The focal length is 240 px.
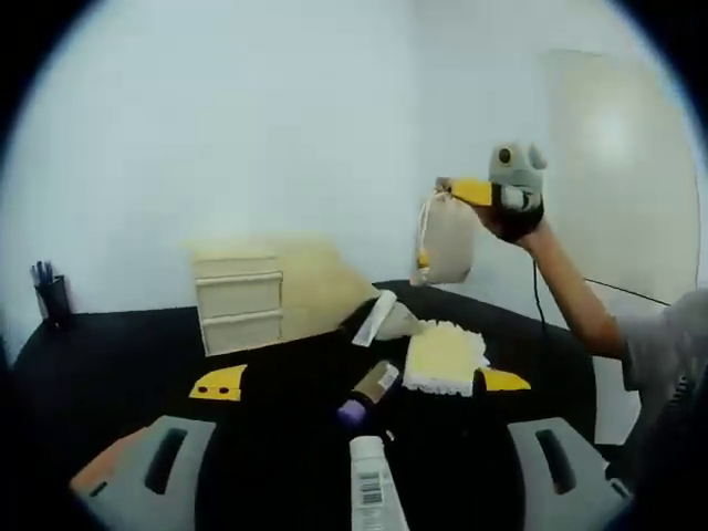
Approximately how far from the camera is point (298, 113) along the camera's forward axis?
49.3 cm

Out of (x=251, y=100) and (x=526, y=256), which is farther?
(x=526, y=256)

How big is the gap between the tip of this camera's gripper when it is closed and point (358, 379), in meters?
0.192

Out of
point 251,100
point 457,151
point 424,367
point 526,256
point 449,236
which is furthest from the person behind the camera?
point 457,151

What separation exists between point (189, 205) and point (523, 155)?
1.957ft

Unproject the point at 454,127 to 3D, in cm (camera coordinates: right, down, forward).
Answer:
(33.2, -48.7, 66.9)

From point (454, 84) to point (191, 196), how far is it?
35.80 inches

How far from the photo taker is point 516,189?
211mm

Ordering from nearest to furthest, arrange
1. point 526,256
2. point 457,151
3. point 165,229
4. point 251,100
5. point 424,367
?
point 424,367 → point 165,229 → point 251,100 → point 526,256 → point 457,151

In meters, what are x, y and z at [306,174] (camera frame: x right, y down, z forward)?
(-0.133, -0.236, 0.557)

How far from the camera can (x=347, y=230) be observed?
683mm

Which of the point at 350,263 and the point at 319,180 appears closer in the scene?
the point at 319,180

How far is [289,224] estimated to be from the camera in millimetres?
560

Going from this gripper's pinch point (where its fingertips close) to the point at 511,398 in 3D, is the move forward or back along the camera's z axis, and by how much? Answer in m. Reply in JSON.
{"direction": "back", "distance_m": 0.054}

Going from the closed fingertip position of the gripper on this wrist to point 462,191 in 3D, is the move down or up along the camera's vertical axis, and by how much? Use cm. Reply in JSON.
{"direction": "up", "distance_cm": 12.4}

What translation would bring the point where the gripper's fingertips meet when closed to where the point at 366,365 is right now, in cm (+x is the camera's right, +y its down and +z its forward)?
(1.4, 9.5, 20.1)

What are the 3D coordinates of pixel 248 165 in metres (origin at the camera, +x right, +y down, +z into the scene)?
(-0.252, -0.230, 0.456)

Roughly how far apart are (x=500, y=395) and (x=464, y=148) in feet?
2.603

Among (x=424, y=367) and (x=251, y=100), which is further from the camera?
(x=251, y=100)

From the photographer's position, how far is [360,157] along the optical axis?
64.9 cm

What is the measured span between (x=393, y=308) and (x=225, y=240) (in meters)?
0.388

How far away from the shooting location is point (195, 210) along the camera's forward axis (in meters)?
0.401

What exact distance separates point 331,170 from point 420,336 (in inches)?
18.72

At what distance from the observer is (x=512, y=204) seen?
0.690 ft

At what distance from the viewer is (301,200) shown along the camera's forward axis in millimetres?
566

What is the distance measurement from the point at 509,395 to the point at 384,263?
0.747 meters

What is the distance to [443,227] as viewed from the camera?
20.8 cm
